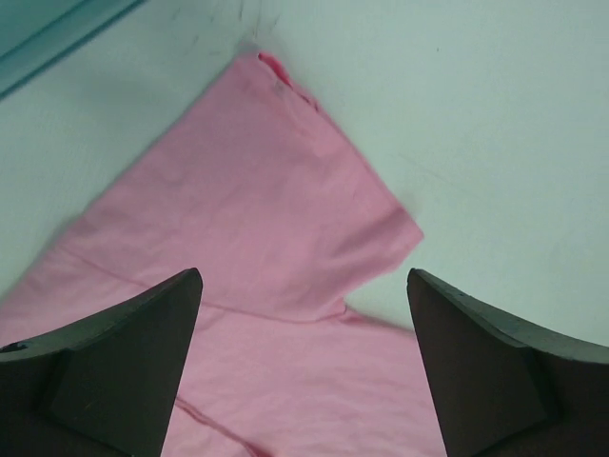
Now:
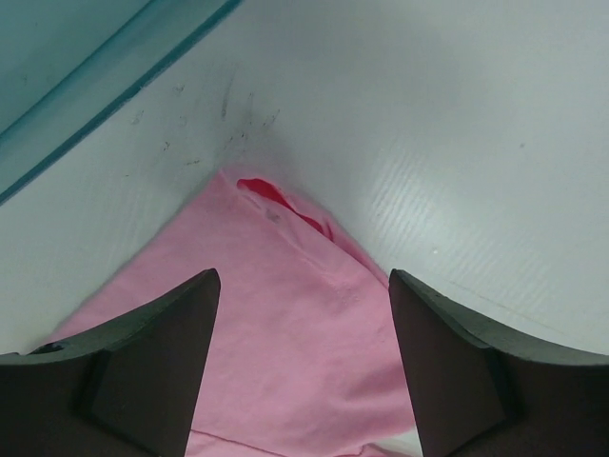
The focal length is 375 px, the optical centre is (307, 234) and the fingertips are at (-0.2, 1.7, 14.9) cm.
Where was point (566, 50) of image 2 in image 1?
out of view
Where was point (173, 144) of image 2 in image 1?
[202, 37]
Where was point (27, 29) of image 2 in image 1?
out of view
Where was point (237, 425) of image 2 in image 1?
[244, 294]
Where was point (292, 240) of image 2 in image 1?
[292, 112]
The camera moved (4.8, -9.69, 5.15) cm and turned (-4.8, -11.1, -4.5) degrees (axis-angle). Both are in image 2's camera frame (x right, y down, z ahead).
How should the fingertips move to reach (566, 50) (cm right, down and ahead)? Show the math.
Same point in image 1: out of view, so can't triangulate
Depth by eye ≈ 14.7 cm
Right of the camera ≈ 10.3 cm
Down from the camera ≈ -7.3 cm
From the fingertips = (right, down, depth) − fingertips = (10.3, -7.3, 14.7) − (-0.2, 1.7, 14.9) = (10.5, -9.0, -0.2) cm
Is that point where the fingertips would close? no
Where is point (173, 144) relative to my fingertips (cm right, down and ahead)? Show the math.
Same point in image 1: (202, 37)
Lens distortion: small
With the camera's turn undone = (202, 37) rotated by (4.8, 11.1, 4.5) degrees = (291, -3)
Disparity in y = -3 − 144 = -147 px
Pixels from centre = -3 − 234 = -237 px
Depth = (focal length × move down − pixels from centre × move ahead) ÷ disparity = (375 × (-9.69) − (-237) × 5.15) ÷ (-147) = (-3633.75 − (-1220.55)) ÷ (-147) = -2413.2 ÷ (-147) = 16.4 cm
Right of the camera = (x − centre x) × depth ÷ focal length = (173 − 307) × 16.4 ÷ 375 = -5.9 cm
Down from the camera = (y − centre y) × depth ÷ focal length = (144 − 234) × 16.4 ÷ 375 = -3.9 cm
From the fingertips = (right, down, depth) − fingertips = (-5.9, -3.9, 16.4) − (-0.2, 1.7, 14.9) = (-5.7, -5.6, 1.5) cm
Is that point where the fingertips would close? no
